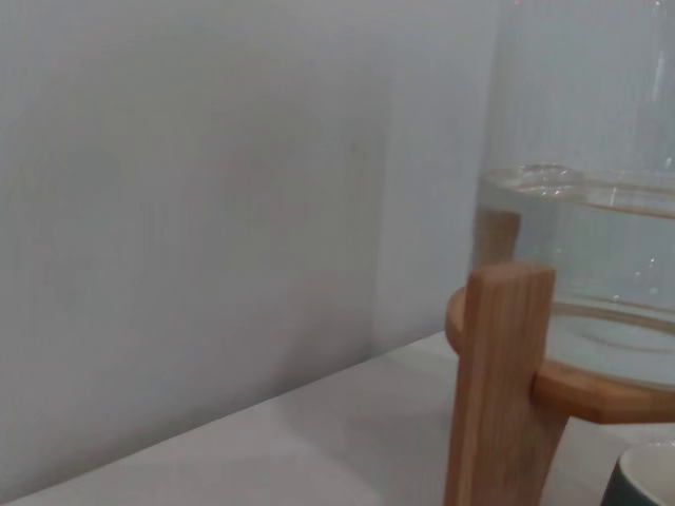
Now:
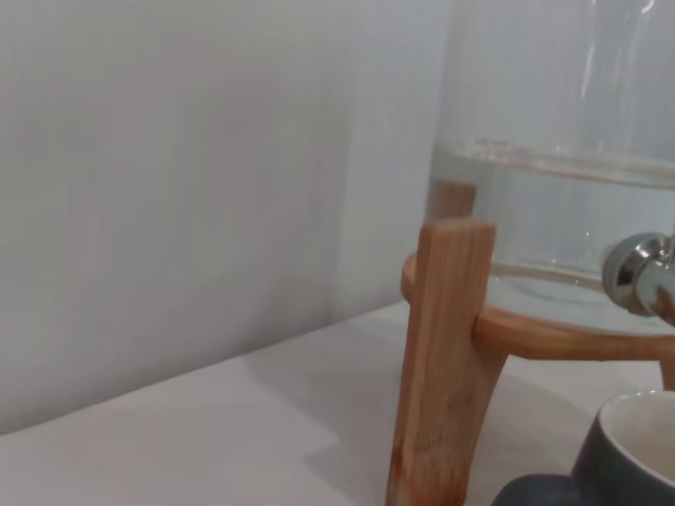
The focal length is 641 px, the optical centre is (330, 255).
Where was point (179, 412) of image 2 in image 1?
[208, 466]
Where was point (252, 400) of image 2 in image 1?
[286, 450]
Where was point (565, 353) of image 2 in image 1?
[641, 417]
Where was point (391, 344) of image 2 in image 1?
[435, 381]
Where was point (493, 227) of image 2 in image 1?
[552, 271]
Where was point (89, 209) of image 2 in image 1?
[109, 250]
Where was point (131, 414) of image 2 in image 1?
[156, 469]
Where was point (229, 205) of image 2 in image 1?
[258, 238]
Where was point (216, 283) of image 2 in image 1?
[247, 320]
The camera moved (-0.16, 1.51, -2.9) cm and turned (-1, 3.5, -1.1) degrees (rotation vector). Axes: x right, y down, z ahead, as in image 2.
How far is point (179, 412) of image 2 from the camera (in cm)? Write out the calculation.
Match in image 1: (208, 466)
Lens distortion: small
With the camera's turn undone = (208, 466) rotated by (1, -3.5, 1.1) degrees = (164, 454)
Disparity in y = 454 − 412 = 42 px
Pixels from centre = 454 − 255 = 199 px
Depth = (focal length × move down − pixels from centre × move ahead) / disparity = (641 × 1.51 − 199 × (-2.9)) / 42 = (967.91 − (-577.1)) / 42 = 1545.01 / 42 = 36.8 cm
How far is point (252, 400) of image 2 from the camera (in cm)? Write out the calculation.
Match in image 1: (286, 450)
Lens distortion: small
With the camera's turn undone = (286, 450) rotated by (1, -3.5, 1.1) degrees = (243, 438)
Disparity in y = 438 − 400 = 38 px
Pixels from centre = 438 − 255 = 183 px
Depth = (focal length × move down − pixels from centre × move ahead) / disparity = (641 × 1.51 − 183 × (-2.9)) / 38 = (967.91 − (-530.7)) / 38 = 1498.61 / 38 = 39.4 cm
